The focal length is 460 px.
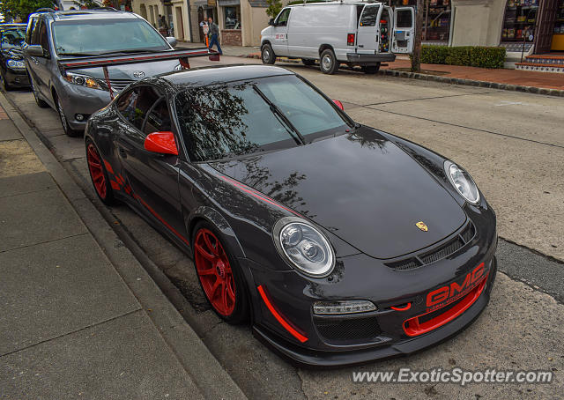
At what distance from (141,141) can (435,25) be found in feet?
62.2

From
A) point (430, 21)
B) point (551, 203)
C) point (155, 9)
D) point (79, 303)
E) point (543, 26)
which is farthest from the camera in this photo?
point (155, 9)

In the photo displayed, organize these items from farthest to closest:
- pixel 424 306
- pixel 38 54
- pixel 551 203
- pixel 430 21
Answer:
pixel 430 21 → pixel 38 54 → pixel 551 203 → pixel 424 306

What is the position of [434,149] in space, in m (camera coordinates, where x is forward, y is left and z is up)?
(6.64, -2.21, 0.73)

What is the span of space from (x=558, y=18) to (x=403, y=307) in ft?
58.4

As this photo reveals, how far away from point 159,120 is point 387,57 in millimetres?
12956

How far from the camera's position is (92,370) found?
262 centimetres

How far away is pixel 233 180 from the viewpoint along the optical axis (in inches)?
118

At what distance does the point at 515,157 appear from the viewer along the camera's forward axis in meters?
6.18

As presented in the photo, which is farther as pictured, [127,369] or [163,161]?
[163,161]

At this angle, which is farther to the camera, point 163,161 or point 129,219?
point 129,219

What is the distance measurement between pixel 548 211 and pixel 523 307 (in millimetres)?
1876

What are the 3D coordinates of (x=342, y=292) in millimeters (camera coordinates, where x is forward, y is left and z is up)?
(2320, -305, -470)

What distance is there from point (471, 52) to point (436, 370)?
54.0 feet

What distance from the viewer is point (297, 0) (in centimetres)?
2673

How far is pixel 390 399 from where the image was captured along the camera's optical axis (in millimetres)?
2377

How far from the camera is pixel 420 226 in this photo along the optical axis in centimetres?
264

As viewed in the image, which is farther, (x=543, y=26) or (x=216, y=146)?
(x=543, y=26)

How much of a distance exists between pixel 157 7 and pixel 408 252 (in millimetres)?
46289

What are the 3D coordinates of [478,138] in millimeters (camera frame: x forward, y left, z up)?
(7152, -3067, 954)

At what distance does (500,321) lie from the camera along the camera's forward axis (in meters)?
2.89

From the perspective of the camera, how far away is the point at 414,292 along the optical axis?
2.35 m

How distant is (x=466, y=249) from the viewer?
261 cm
